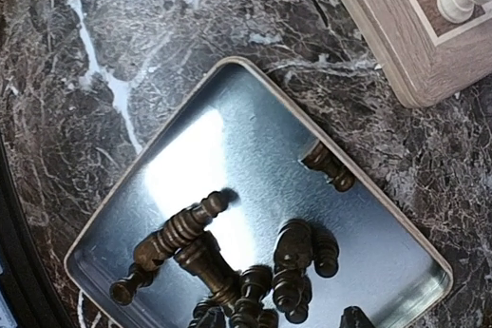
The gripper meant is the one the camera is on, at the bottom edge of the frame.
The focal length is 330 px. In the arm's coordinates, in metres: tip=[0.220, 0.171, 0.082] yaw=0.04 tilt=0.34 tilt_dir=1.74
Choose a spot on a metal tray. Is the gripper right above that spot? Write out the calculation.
Metal tray: pixel (239, 137)
Going straight down, the gripper lands at: (288, 272)
Error right in the picture: about -0.025 m
Error up in the picture: about 0.055 m
Picture right, in the arm's axes = (cos(yaw), sin(yaw)) = (cos(0.04), sin(0.04)) = (0.999, 0.040)
Picture up, in the arm's axes = (-sin(yaw), cos(yaw)) = (-0.040, 0.999)
Move = error right * picture right + error up * picture up = -0.025 * (0.999, 0.040) + 0.055 * (-0.040, 0.999) = (-0.027, 0.054) m
Goal = tip + move = (0.220, 0.171) + (-0.027, 0.054) = (0.193, 0.225) m
Length of the move = sqrt((-0.027)^2 + 0.054^2) = 0.060 m
Lined up (within 0.02 m)? 0.060 >= 0.02, so no
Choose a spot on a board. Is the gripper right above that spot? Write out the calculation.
Board: pixel (429, 56)
Going straight down, the gripper lands at: (288, 272)
Error right in the picture: about 0.061 m
Error up in the picture: about 0.091 m
Picture right, in the arm's axes = (cos(yaw), sin(yaw)) = (cos(0.04), sin(0.04)) = (0.999, 0.040)
Picture up, in the arm's axes = (-sin(yaw), cos(yaw)) = (-0.040, 0.999)
Move = error right * picture right + error up * picture up = 0.061 * (0.999, 0.040) + 0.091 * (-0.040, 0.999) = (0.057, 0.093) m
Goal = tip + move = (0.220, 0.171) + (0.057, 0.093) = (0.277, 0.264) m
Length of the move = sqrt(0.057^2 + 0.093^2) = 0.109 m
Lined up (within 0.02 m)? 0.109 >= 0.02, so no
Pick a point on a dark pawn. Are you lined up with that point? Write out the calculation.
Dark pawn: pixel (256, 279)
Going straight down, the gripper lands at: (288, 272)
Error right in the picture: about -0.018 m
Error up in the picture: about -0.016 m
Picture right, in the arm's axes = (cos(yaw), sin(yaw)) = (cos(0.04), sin(0.04)) = (0.999, 0.040)
Picture up, in the arm's axes = (-sin(yaw), cos(yaw)) = (-0.040, 0.999)
Move = error right * picture right + error up * picture up = -0.018 * (0.999, 0.040) + (-0.016) * (-0.040, 0.999) = (-0.017, -0.017) m
Goal = tip + move = (0.220, 0.171) + (-0.017, -0.017) = (0.203, 0.154) m
Length of the move = sqrt((-0.017)^2 + (-0.017)^2) = 0.024 m
Lined up (within 0.02 m)? 0.024 >= 0.02, so no
